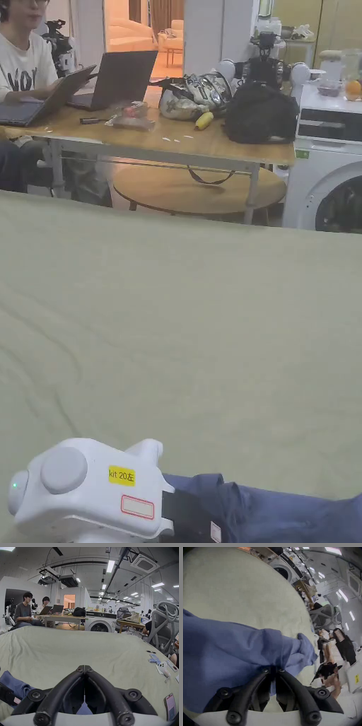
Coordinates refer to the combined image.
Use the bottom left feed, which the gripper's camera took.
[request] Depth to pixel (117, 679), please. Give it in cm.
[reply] It's roughly 25.4 cm from the lens.
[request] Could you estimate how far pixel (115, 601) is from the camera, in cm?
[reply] I'd say 710.9 cm.
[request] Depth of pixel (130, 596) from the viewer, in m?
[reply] It's about 6.552 m away.
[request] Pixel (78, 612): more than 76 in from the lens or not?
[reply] No.
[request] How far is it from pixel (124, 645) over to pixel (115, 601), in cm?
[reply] Roughly 814.4 cm in a straight line.
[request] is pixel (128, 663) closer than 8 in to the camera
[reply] No.
